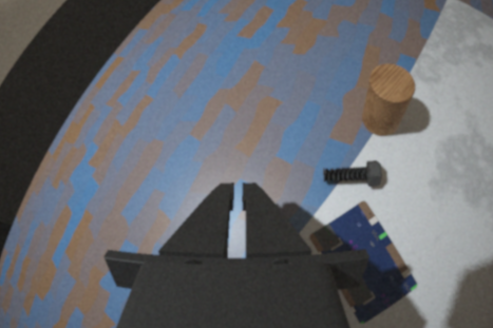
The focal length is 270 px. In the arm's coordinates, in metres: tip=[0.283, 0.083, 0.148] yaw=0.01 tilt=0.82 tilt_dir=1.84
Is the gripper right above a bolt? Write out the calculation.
Bolt: pixel (356, 173)
Going straight down, the gripper lands at: (255, 202)
Error right in the image ~ 0.085 m
Error up in the image ~ 0.013 m
Image right, in the arm's axes = (cos(yaw), sin(yaw)) = (cos(0.01), sin(0.01)) = (1.000, 0.010)
Image up, in the arm's axes = (-sin(yaw), cos(yaw)) = (-0.010, 1.000)
Move = error right * image right + error up * image up = 0.085 * (1.000, 0.010) + 0.013 * (-0.010, 1.000) = (0.085, 0.014) m
Goal = tip + move = (0.283, 0.083) + (0.085, 0.014) = (0.368, 0.097) m
Length of the move = sqrt(0.085**2 + 0.014**2) = 0.086 m
Lined up (within 0.02 m)? 0.086 >= 0.02, so no
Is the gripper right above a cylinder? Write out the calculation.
Cylinder: pixel (387, 98)
Going straight down, the gripper lands at: (255, 202)
Error right in the image ~ 0.112 m
Error up in the image ~ 0.051 m
Image right, in the arm's axes = (cos(yaw), sin(yaw)) = (cos(0.01), sin(0.01)) = (1.000, 0.010)
Image up, in the arm's axes = (-sin(yaw), cos(yaw)) = (-0.010, 1.000)
Move = error right * image right + error up * image up = 0.112 * (1.000, 0.010) + 0.051 * (-0.010, 1.000) = (0.111, 0.052) m
Goal = tip + move = (0.283, 0.083) + (0.111, 0.052) = (0.394, 0.135) m
Length of the move = sqrt(0.111**2 + 0.052**2) = 0.123 m
Lined up (within 0.02 m)? 0.123 >= 0.02, so no
